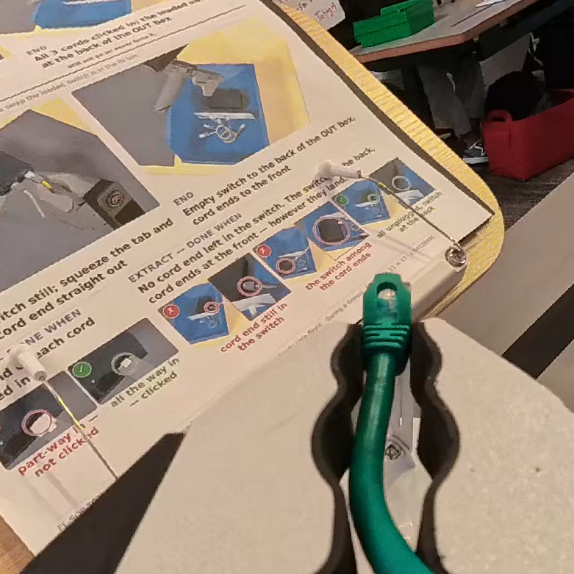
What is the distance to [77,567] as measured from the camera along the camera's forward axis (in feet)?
0.24

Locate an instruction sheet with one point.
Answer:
[26, 192]

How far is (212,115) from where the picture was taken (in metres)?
0.36

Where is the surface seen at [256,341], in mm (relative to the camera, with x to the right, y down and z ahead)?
(-12, 28, 286)

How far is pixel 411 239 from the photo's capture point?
0.33 m

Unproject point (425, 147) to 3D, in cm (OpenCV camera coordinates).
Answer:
(8.9, -8.3, 37.4)

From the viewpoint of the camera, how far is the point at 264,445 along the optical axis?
90mm

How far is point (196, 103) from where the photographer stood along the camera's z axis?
1.184 ft

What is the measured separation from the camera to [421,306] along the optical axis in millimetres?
295

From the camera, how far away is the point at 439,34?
2.33 meters

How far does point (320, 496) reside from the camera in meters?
0.08
